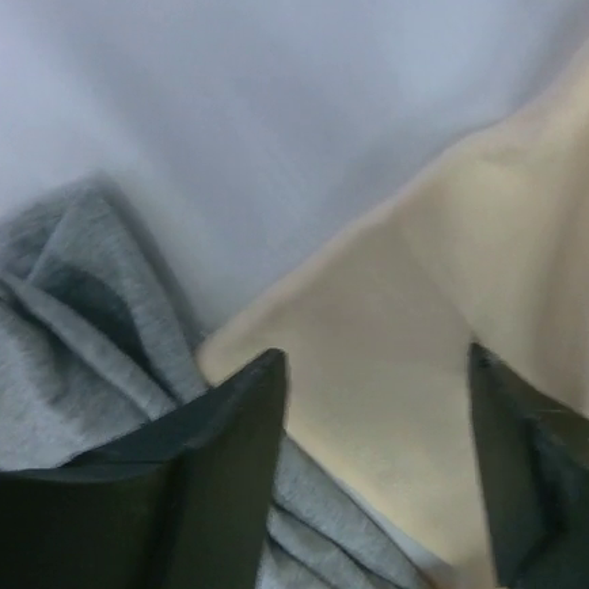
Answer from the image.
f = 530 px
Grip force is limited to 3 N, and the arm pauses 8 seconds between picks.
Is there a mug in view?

No, there isn't.

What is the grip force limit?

3 N

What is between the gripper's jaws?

Part of a beige cloth.

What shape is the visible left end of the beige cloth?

It comes to a rounded corner.

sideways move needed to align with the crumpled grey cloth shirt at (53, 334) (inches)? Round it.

3 inches left

